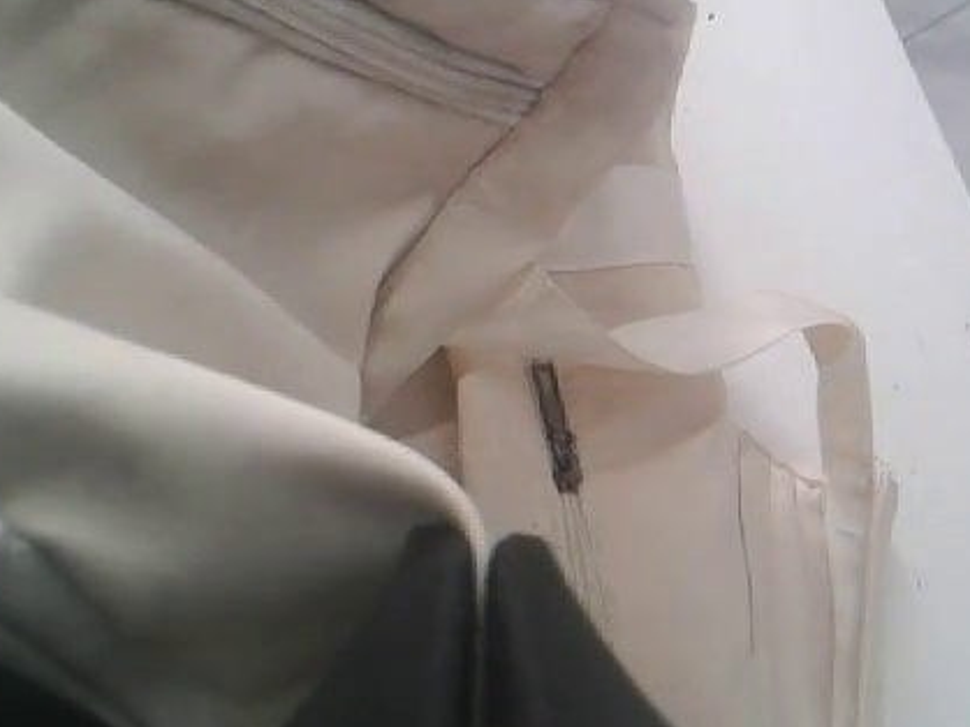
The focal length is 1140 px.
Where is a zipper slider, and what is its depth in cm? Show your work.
Pixel: (542, 373)
Edge pixels: (542, 362), (573, 493)
Size in the image = sqrt((573 - 542)^2 + (493 - 362)^2) = 135 px
Physical size: about 4.0 cm
Distance = focal length * physical size / size in the image = 1140 * 4.0 / 135 = 33.8 cm
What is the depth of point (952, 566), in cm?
44.1
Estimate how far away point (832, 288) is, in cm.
46.1
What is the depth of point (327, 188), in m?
0.285
